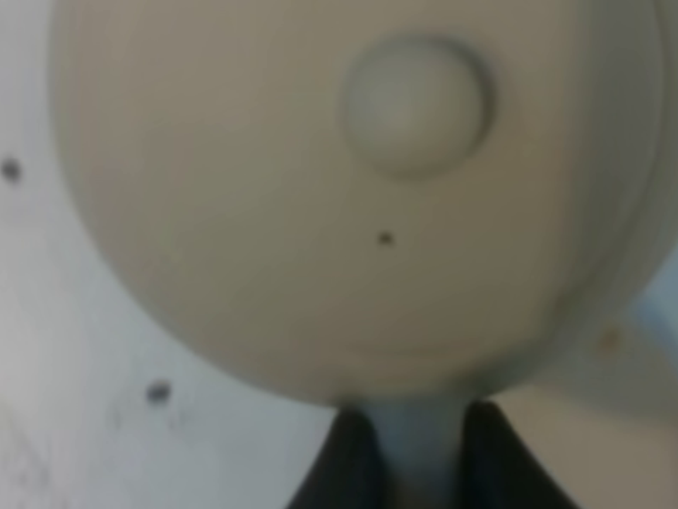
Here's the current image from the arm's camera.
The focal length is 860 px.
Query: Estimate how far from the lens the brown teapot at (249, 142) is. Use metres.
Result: Depth: 0.161 metres.
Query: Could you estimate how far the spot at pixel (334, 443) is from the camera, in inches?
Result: Depth: 4.1 inches.
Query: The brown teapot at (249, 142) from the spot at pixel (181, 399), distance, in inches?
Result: About 4.1 inches apart.
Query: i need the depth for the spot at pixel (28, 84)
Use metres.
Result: Roughly 0.234 metres from the viewpoint.
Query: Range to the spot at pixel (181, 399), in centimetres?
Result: Roughly 24.3 centimetres from the viewpoint.
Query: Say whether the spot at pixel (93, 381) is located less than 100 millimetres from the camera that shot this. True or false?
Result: false
